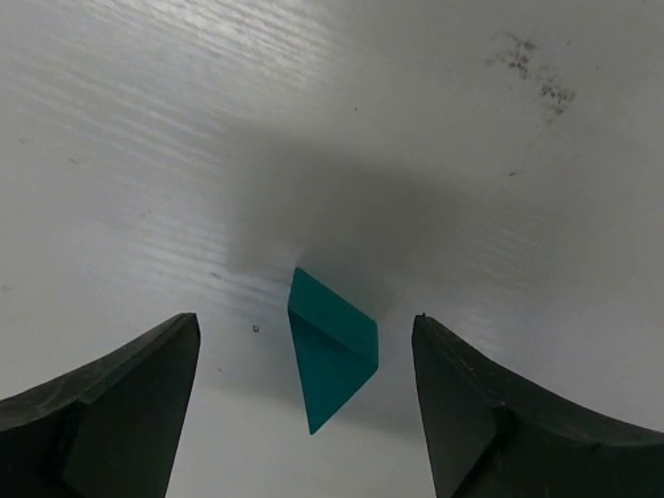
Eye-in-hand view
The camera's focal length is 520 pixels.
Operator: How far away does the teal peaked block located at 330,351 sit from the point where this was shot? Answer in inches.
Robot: 5.8 in from the camera.
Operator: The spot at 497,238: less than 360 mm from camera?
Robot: Yes
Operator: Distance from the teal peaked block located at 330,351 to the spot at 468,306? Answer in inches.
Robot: roughly 1.9 in
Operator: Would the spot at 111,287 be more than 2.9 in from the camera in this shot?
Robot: Yes
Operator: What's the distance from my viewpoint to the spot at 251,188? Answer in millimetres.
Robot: Estimated at 155 mm.
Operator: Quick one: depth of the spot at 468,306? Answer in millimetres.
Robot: 167 mm or so.
